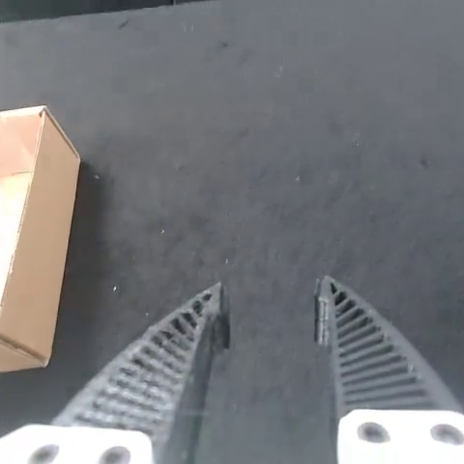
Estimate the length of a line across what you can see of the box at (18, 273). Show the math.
Physical span ≈ 14.5 cm
Edges: (18, 109), (18, 369)
Span in pixels = 369 - 109 = 260 px
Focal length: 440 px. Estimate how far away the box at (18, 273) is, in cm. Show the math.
Depth = focal length × physical span / span in pixels = 440 × 14.5 / 260 = 24.5 cm
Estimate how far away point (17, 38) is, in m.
0.396
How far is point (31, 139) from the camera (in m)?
0.268
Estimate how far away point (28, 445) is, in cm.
7.4
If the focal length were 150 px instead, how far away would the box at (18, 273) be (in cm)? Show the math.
Depth = focal length × physical span / span in pixels = 150 × 14.5 / 260 = 8.4 cm
